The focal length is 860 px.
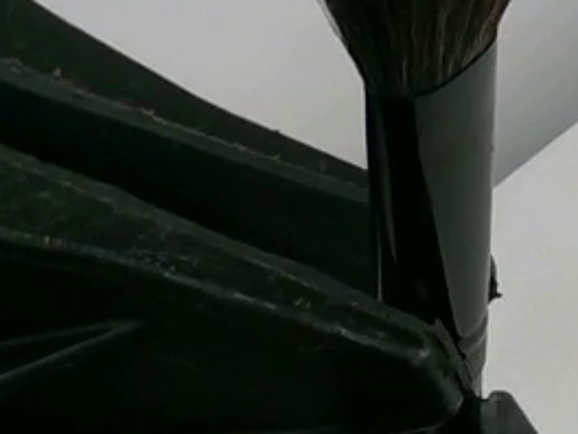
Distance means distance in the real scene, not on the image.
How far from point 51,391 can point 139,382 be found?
0.01m

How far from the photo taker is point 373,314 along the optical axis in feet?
0.32

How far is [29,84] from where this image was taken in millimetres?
110

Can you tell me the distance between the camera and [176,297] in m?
0.10

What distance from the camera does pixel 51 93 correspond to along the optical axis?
11.1cm

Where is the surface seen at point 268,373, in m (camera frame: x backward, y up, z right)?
(-0.104, -0.019, -0.002)

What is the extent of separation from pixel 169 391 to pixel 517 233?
1.944 feet

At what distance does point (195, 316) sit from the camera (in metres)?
0.10

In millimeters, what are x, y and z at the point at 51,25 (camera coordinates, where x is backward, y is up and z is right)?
(-120, 24, -30)

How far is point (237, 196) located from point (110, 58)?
2.5 cm

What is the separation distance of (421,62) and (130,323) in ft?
0.15

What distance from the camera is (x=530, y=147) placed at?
2.851ft

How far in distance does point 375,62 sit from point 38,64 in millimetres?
47

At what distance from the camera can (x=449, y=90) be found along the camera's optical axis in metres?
0.09

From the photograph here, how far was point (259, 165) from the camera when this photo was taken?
4.32 inches

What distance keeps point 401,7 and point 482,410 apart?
0.230ft

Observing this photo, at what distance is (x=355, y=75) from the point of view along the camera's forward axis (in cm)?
78.5

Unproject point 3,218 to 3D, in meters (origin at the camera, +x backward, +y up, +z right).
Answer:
(-0.097, 0.000, -0.029)
